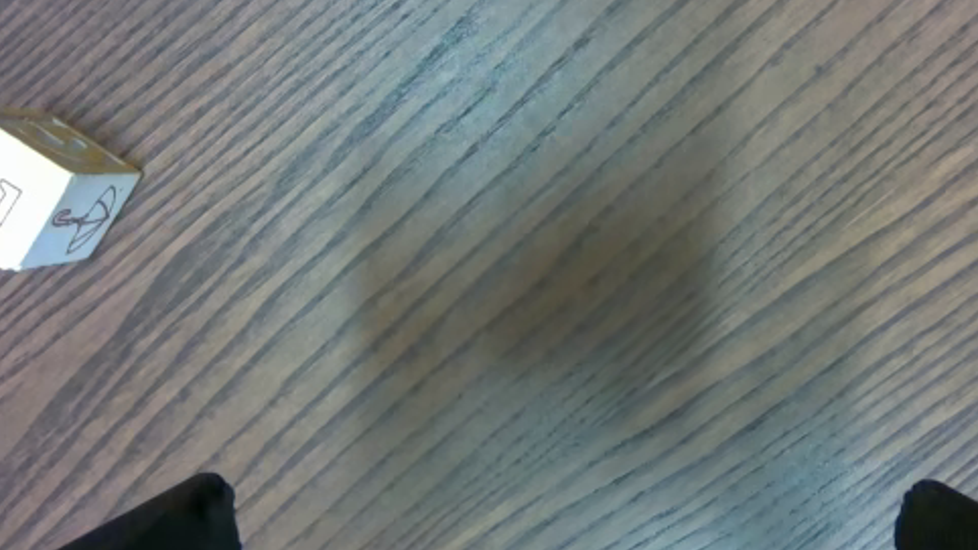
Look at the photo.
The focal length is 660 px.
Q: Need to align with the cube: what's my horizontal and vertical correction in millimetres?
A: Left by 134 millimetres, up by 23 millimetres
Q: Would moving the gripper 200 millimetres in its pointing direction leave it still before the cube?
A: Nope
